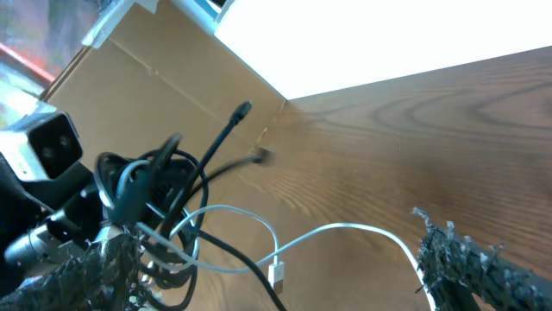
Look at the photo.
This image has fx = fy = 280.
<question>Checking: how far is the point at (127, 255) from the point at (184, 180)? Give it in centimetres. Roughly is fine. Just the number.</question>
<answer>15</answer>
<question>Please report the distance between the lens and the point at (184, 180). Give it in centimetres. Roughly is fine. Just the number.</question>
<answer>23</answer>
<question>Give me the range from the camera to the point at (542, 198). Give it in centimetres. Roughly is fine. Just the number.</question>
<answer>28</answer>
<question>Could you work out the distance between the point at (59, 216) and the point at (273, 147)? Give it in centimetres. Roughly is fine. Just the number.</question>
<answer>70</answer>
<question>Which is at less depth: the point at (273, 147) or the point at (127, 255)?</question>
<answer>point at (127, 255)</answer>
